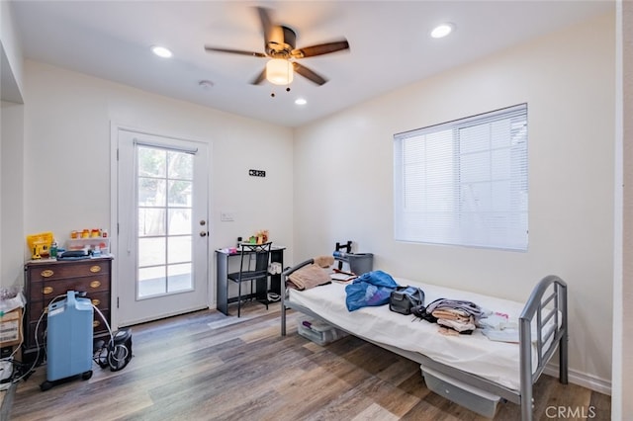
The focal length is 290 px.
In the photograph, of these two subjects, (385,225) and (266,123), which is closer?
(385,225)

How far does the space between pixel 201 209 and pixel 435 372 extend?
3.22 metres

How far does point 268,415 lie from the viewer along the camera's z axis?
1.92 metres

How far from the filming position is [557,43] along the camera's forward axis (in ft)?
7.55

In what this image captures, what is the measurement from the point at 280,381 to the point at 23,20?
11.0ft

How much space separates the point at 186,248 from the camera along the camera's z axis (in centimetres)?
381

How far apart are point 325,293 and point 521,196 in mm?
1931

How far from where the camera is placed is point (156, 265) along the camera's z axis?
3.58 m

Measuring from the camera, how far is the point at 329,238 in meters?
4.27

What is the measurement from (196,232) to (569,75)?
161 inches

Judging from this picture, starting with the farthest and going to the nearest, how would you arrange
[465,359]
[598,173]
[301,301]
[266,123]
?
[266,123] > [301,301] > [598,173] > [465,359]

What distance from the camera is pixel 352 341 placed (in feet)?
9.80

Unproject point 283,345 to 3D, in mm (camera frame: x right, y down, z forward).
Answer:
(-327, 1333, 2902)

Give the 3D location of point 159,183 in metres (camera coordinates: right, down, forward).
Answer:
(-1.92, -0.33, 3.61)

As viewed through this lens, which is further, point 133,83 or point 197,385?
point 133,83

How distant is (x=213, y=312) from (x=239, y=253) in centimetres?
84

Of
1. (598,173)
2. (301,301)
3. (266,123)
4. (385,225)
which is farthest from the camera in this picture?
(266,123)

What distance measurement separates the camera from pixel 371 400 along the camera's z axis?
206 centimetres

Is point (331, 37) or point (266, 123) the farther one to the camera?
point (266, 123)

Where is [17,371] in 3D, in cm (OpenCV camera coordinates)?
(-241, 129, 237)

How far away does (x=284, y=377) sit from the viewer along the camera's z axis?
2.35 meters

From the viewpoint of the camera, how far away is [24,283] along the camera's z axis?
2.66 meters

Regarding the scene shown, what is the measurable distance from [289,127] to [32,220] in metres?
3.41
